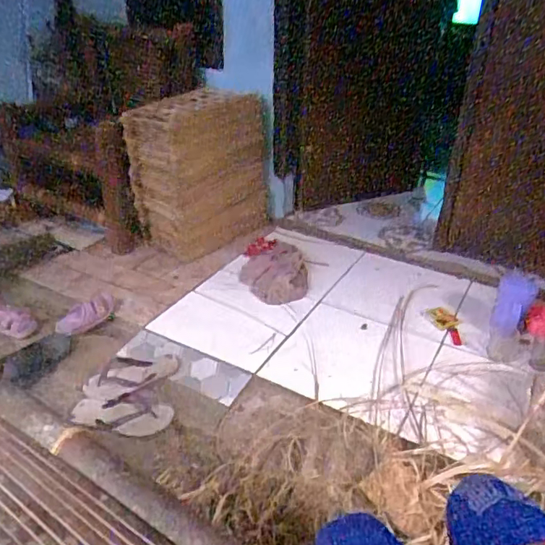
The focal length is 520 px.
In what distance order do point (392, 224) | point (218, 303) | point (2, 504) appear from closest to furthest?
point (2, 504), point (218, 303), point (392, 224)

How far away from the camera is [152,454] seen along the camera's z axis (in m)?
1.226

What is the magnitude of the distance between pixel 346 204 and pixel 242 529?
4.708 ft

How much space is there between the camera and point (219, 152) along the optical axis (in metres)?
1.743

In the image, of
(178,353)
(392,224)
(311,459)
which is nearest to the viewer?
(311,459)

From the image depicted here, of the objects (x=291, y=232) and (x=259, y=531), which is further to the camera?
(x=291, y=232)

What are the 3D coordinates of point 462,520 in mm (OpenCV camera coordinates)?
(254, 331, 687)

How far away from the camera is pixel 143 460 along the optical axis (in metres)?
1.207

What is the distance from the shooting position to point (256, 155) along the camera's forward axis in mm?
1832

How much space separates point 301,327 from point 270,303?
0.168 meters

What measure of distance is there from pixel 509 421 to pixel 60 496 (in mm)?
986

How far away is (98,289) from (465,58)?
1.567 meters

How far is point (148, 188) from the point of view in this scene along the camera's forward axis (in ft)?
5.925

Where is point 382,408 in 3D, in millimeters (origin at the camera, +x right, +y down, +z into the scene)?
(269, 333, 1269)

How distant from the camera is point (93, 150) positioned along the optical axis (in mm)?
1799

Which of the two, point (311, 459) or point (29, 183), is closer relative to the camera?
point (311, 459)

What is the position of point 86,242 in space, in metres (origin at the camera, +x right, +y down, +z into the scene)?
(-0.714, -0.115, 1.980)

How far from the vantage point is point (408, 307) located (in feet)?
5.309

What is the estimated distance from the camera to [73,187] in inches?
75.61

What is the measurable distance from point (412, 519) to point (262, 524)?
30.0 cm

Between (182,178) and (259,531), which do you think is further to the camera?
(182,178)

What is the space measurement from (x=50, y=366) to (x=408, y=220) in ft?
4.871

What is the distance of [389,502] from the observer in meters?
1.058
